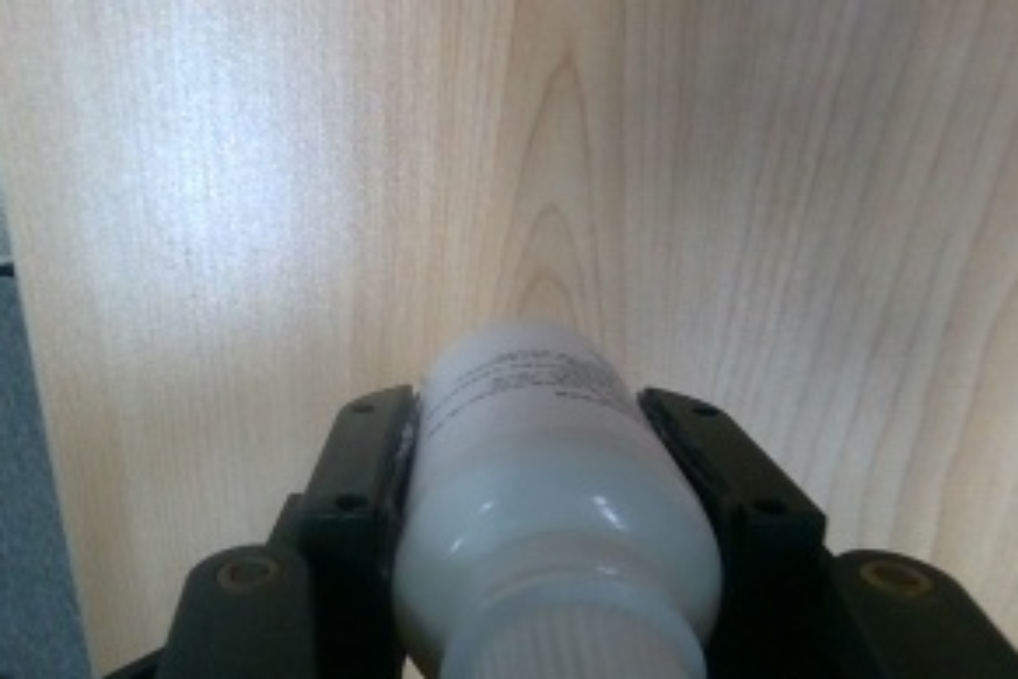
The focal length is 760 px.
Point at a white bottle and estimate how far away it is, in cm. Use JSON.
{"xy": [557, 565], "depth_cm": 6.7}
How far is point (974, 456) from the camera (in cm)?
20.0
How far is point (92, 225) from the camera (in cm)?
17.5
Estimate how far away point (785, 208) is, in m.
0.175
